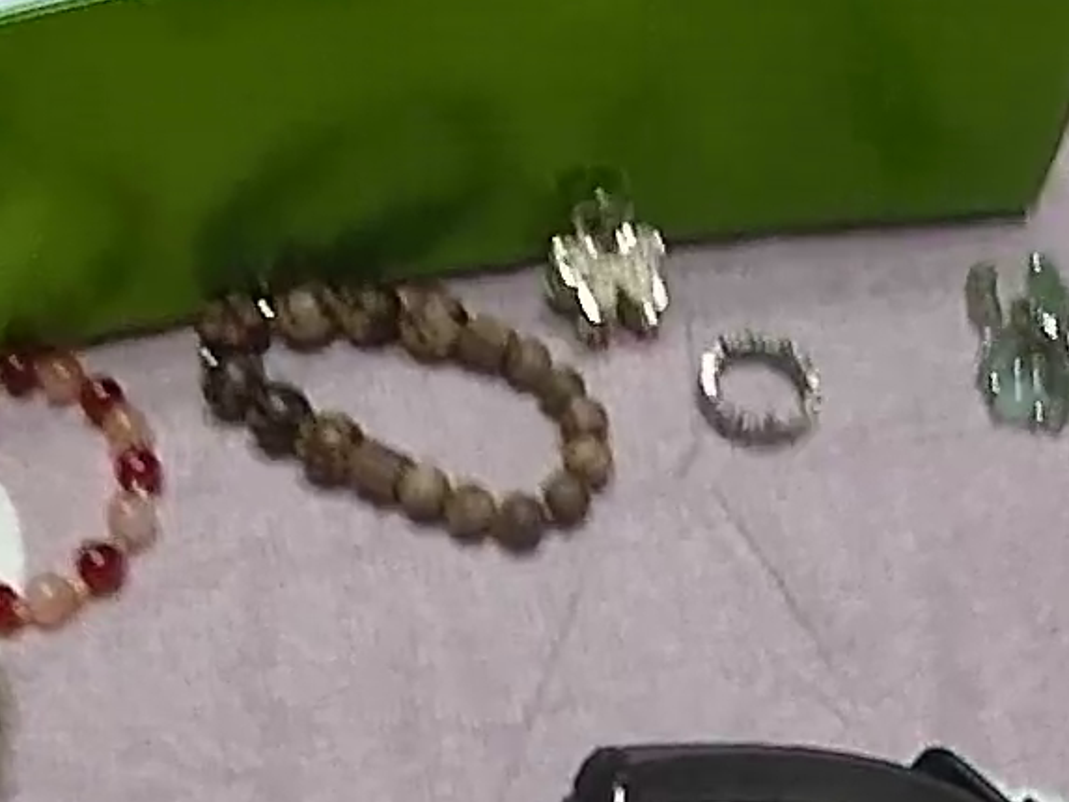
The vertical direction in the picture that takes the open green box at (394, 131) to the gold flower brooch is down.
Taking the open green box at (394, 131) as reference, the gold flower brooch appears on the right side in the photo.
